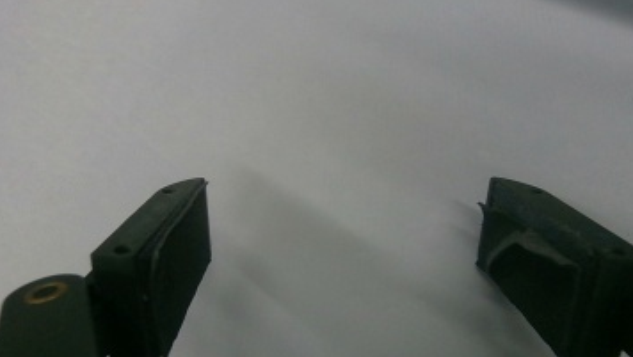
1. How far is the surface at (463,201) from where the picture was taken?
0.113 metres.
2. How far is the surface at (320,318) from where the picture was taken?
0.106 metres.
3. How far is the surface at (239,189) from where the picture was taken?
0.123 metres.
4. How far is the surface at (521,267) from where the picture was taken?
0.077 metres.
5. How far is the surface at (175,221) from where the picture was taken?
0.076 metres.
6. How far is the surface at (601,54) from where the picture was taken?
0.124 metres.
